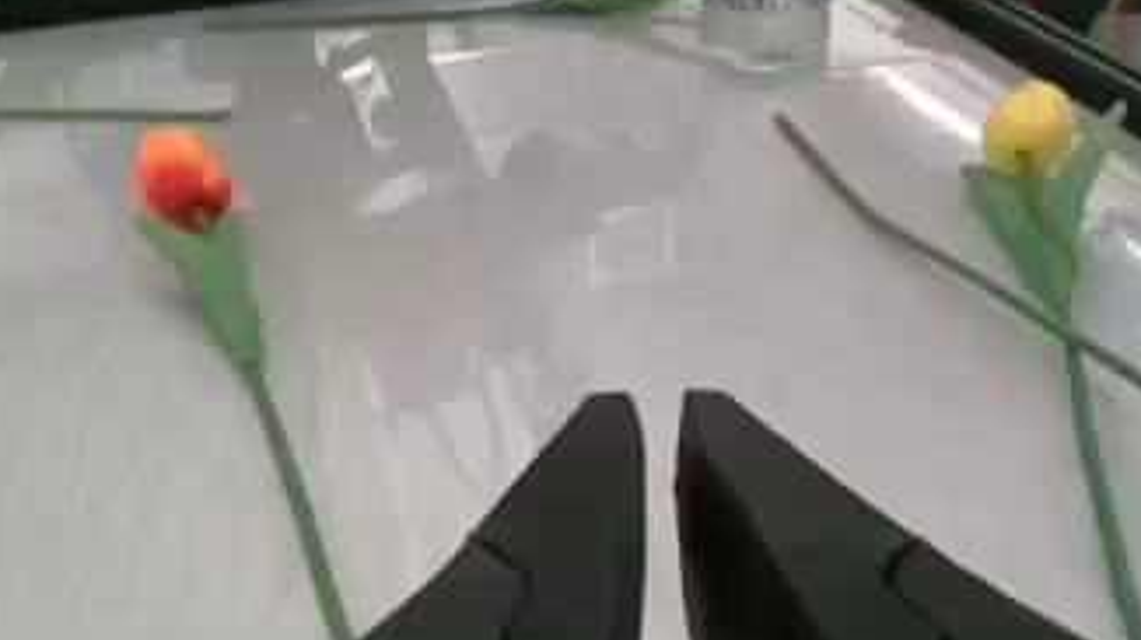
Input: gripper aperture needed for the orange tulip at x=183, y=190?
Output: From the image, the width of the orange tulip at x=183, y=190 is estimated at 0.039 meters.
